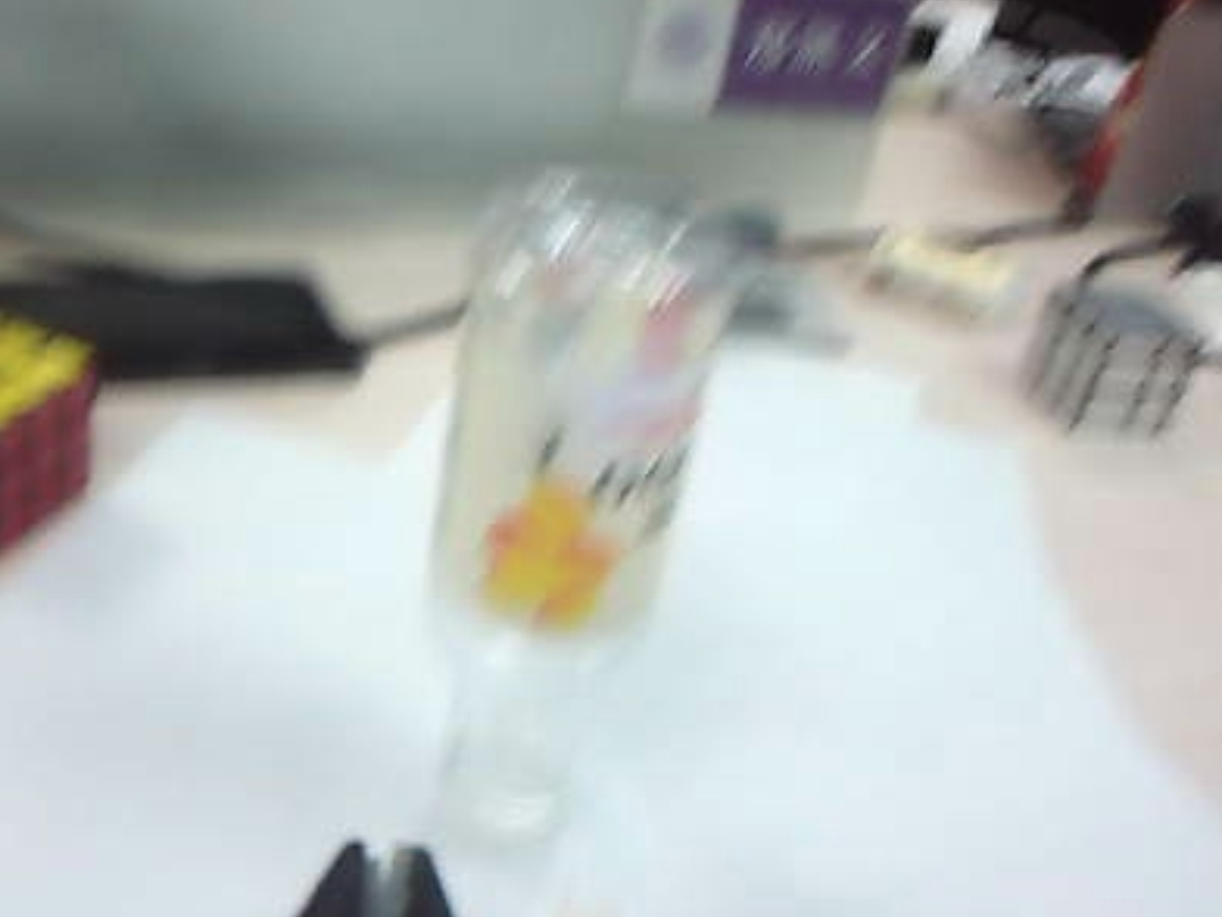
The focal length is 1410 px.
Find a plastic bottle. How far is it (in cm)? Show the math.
Position in the image: (575, 485)
Edge pixels: (442, 491), (664, 554)
Size in pixels = √((664 - 442)² + (554 - 491)²) = 231 px
Real size ≈ 5.9 cm
Distance from the camera = focal length × real size / size in pixels = 1410 × 5.9 / 231 = 36.0 cm
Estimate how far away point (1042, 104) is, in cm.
116.8
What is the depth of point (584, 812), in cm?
43.6
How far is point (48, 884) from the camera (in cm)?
38.1
